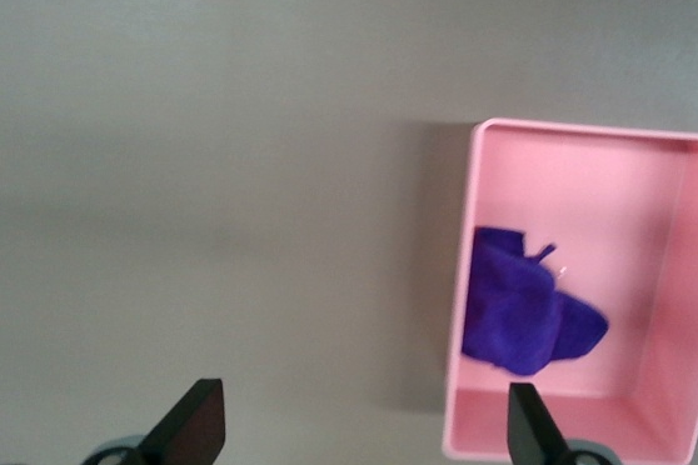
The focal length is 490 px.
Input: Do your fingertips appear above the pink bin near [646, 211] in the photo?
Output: No.
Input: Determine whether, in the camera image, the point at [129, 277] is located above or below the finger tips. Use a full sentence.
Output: The point at [129, 277] appears above the finger tips in the camera image.
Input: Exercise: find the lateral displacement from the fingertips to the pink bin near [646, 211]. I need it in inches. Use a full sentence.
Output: Relative to the jaws, the side-to-side position of the pink bin near [646, 211] is 10.6 in to the right.
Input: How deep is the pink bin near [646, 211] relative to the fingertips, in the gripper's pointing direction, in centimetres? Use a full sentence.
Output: Depth-wise, along the approach, the pink bin near [646, 211] lies in front of the fingers by 34.5 cm.
